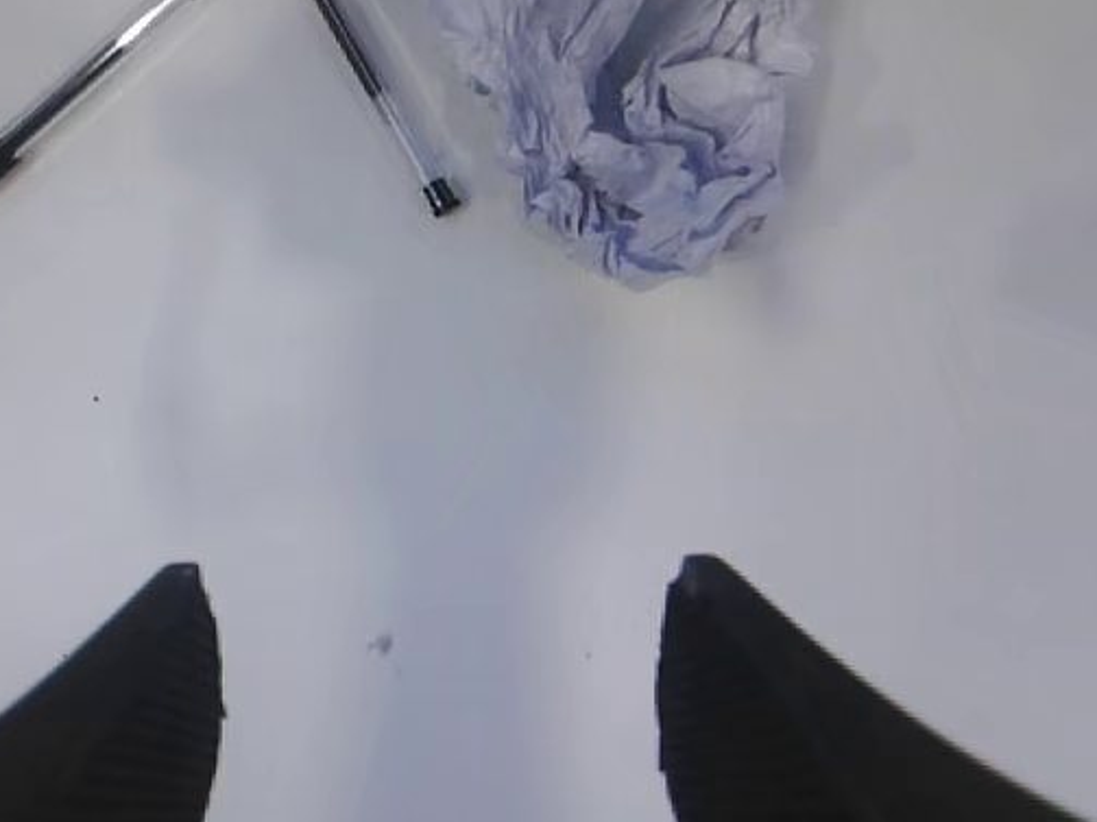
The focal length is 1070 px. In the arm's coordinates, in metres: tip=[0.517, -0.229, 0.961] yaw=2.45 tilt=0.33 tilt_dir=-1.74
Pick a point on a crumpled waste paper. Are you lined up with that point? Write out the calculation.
Crumpled waste paper: at (644, 92)
Where the gripper would land: (523, 371)
Offset right in the image ≈ 0.029 m
Offset up in the image ≈ 0.071 m
Image right, in the arm's axes = (cos(yaw), sin(yaw)) = (cos(2.45), sin(2.45)) = (-0.770, 0.638)
Image up, in the arm's axes = (-sin(yaw), cos(yaw)) = (-0.638, -0.770)
Move = offset right × image right + offset up × image up = 0.029 × (-0.770, 0.638) + 0.071 × (-0.638, -0.770) = (-0.068, -0.036) m
Target = tip + move = (0.517, -0.229) + (-0.068, -0.036) = (0.449, -0.265) m
Length of the move = √((-0.068)² + (-0.036)²) = 0.077 m
Lined up (within 0.02 m)? 0.077 ≥ 0.02, so no
